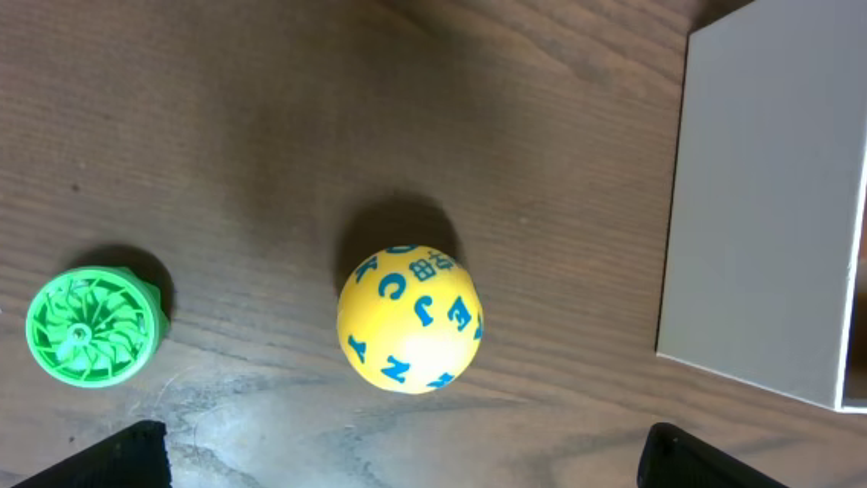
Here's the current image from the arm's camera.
If I put my fingers on the left side of the yellow ball, from the camera's view, are they between the yellow ball and the green ribbed round toy?
yes
If you kept only the pixel columns with index below width / 2, would the green ribbed round toy still be visible?
yes
